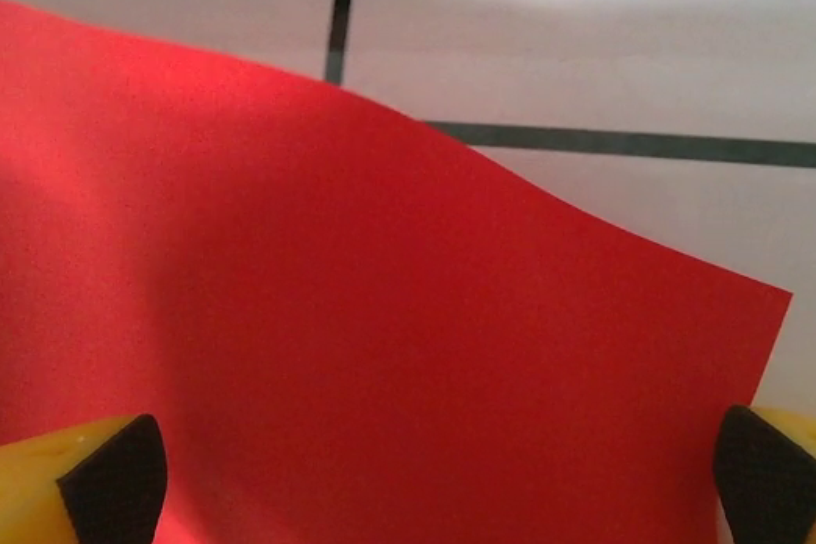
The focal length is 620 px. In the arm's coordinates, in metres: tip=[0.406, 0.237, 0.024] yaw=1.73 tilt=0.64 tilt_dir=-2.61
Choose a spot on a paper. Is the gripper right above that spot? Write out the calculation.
Paper: pixel (349, 352)
Going straight down, the gripper lands at: (456, 428)
Error right in the image ≈ -0.019 m
Error up in the image ≈ 0.012 m
Image right, in the arm's axes = (cos(yaw), sin(yaw)) = (cos(1.73), sin(1.73)) = (-0.159, 0.987)
Image up, in the arm's axes = (-sin(yaw), cos(yaw)) = (-0.987, -0.159)
Move = error right × image right + error up × image up = -0.019 × (-0.159, 0.987) + 0.012 × (-0.987, -0.159) = (-0.009, -0.021) m
Target = tip + move = (0.406, 0.237) + (-0.009, -0.021) = (0.397, 0.216) m
Distance to move = √((-0.009)² + (-0.021)²) = 0.023 m
Lined up (within 0.02 m)? 0.023 ≥ 0.02, so no
